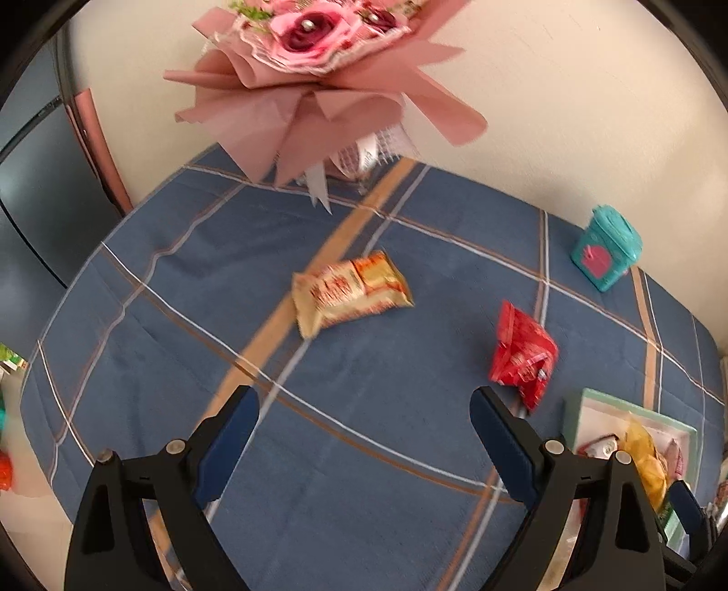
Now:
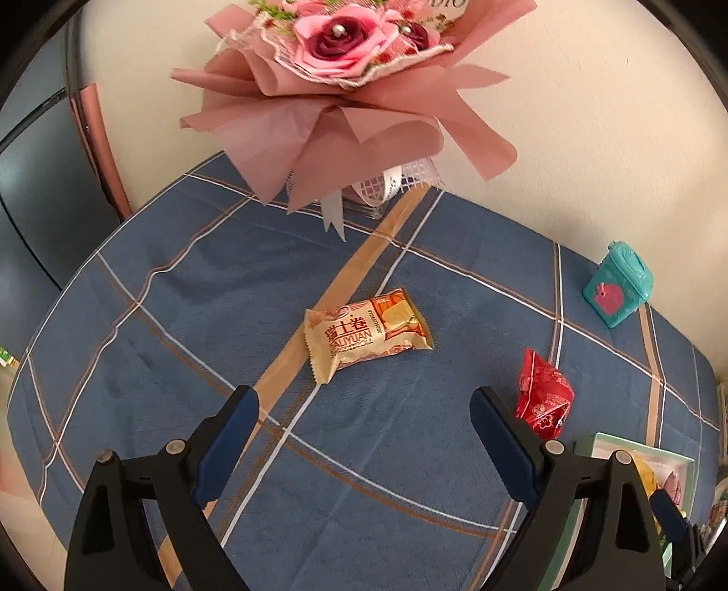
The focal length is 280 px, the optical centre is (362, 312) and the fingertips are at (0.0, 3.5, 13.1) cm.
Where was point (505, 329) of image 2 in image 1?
[487, 288]
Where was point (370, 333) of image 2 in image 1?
[351, 289]
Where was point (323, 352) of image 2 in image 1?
[308, 309]
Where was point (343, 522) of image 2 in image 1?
[329, 473]
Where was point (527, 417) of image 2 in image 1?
[506, 368]
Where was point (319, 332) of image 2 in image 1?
[305, 292]
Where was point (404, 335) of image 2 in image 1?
[384, 292]
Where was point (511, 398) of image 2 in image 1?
[490, 350]
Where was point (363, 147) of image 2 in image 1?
[337, 125]
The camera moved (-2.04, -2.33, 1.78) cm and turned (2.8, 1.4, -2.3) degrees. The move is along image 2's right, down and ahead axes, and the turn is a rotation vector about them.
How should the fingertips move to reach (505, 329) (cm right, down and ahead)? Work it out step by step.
Match in image 1: (487, 288)
Lens distortion: too large to triangulate
Depth ~ 25.8 cm
Right of the camera ~ 14.6 cm
Down from the camera ~ 1.7 cm
Offset = (right, down, depth) - fingertips = (14.6, 1.7, 25.8) - (0.0, 3.5, 13.1) = (14.6, -1.8, 12.7) cm
Between the fingers? no
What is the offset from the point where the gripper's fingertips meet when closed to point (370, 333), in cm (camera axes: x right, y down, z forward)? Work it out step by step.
Match in image 1: (351, 289)
Lens distortion: small
Without the rotation = (351, 289) rotated by (-2.8, -1.4, 2.3) degrees = (345, 302)
Parallax in y = 302 - 333 = -31 px
Pixels from centre = 302 - 312 = -10 px
Depth = (focal length * move down - pixels from centre * move ahead) / parallax = (280 * (-2.33) - (-10) * 1.78) / (-31) = (-652.4 - (-17.8)) / (-31) = -634.6 / (-31) = 20.5 cm
Right of the camera = (x - centre x) * depth / focal length = (370 - 362) * 20.5 / 280 = 0.6 cm
Down from the camera = (y - centre y) * depth / focal length = (333 - 312) * 20.5 / 280 = 1.5 cm
Offset = (right, down, depth) - fingertips = (0.6, 1.5, 20.5) - (0.0, 3.5, 13.1) = (0.6, -2.0, 7.4) cm
Between the fingers? no
